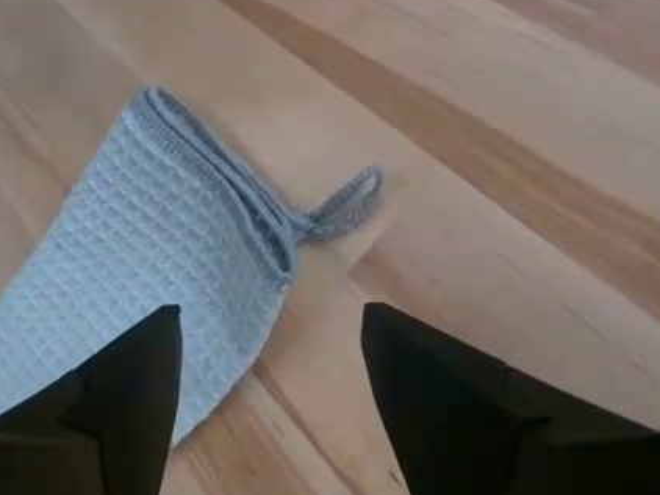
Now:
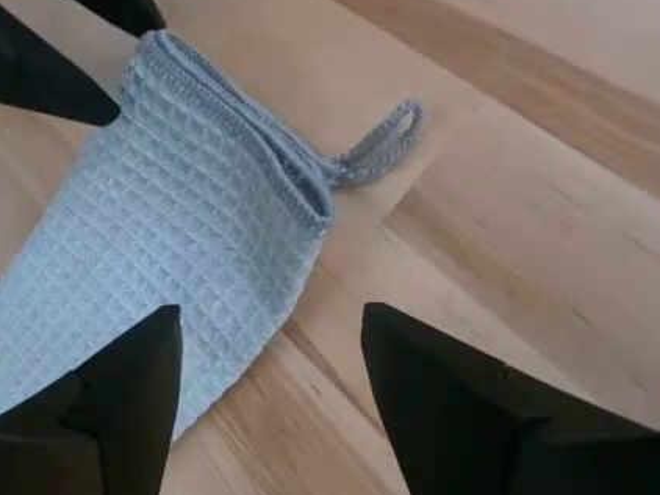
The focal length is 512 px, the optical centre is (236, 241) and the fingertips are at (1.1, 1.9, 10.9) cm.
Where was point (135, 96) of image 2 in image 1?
[124, 146]
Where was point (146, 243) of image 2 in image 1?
[129, 281]
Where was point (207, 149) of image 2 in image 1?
[187, 200]
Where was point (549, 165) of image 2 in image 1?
[496, 233]
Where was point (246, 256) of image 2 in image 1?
[219, 300]
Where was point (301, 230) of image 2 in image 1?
[266, 283]
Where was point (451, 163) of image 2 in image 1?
[408, 226]
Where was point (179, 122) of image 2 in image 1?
[162, 173]
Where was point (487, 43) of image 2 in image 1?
[443, 119]
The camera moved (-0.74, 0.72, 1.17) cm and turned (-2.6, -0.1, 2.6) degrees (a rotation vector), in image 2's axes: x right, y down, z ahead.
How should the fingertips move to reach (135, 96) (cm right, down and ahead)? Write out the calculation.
Match in image 1: (124, 146)
Lens distortion: small
Without the rotation = (124, 146) rotated by (2.6, 0.1, -2.6) degrees = (119, 127)
Parallax in y = 127 - 96 = 31 px
Pixels from centre = 127 - 241 = -114 px
Depth = (focal length × move down - pixels from centre × move ahead) / parallax = (512 × 0.72 - (-114) × 1.17) / 31 = (368.64 - (-133.38)) / 31 = 502.02 / 31 = 16.2 cm
Right of the camera = (x - centre x) × depth / focal length = (135 - 236) × 16.2 / 512 = -3.2 cm
Down from the camera = (y - centre y) × depth / focal length = (96 - 241) × 16.2 / 512 = -4.6 cm
From the fingertips = (right, down, depth) - fingertips = (-3.2, -4.6, 16.2) - (1.1, 1.9, 10.9) = (-4.3, -6.5, 5.3) cm
Would closing now pinch that exact spot? no
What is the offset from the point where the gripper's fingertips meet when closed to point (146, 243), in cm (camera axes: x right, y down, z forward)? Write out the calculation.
Match in image 1: (129, 281)
Lens distortion: small
Without the rotation = (129, 281) rotated by (2.6, 0.1, -2.6) degrees = (132, 262)
Parallax in y = 262 - 243 = 19 px
Pixels from centre = 262 - 241 = 21 px
Depth = (focal length × move down - pixels from centre × move ahead) / parallax = (512 × 0.72 - 21 × 1.17) / 19 = (368.64 - 24.57) / 19 = 344.07 / 19 = 18.1 cm
Right of the camera = (x - centre x) × depth / focal length = (146 - 236) × 18.1 / 512 = -3.2 cm
Down from the camera = (y - centre y) × depth / focal length = (243 - 241) × 18.1 / 512 = 0.1 cm
From the fingertips = (right, down, depth) - fingertips = (-3.2, 0.1, 18.1) - (1.1, 1.9, 10.9) = (-4.3, -1.8, 7.2) cm
Would closing now pinch that exact spot? no
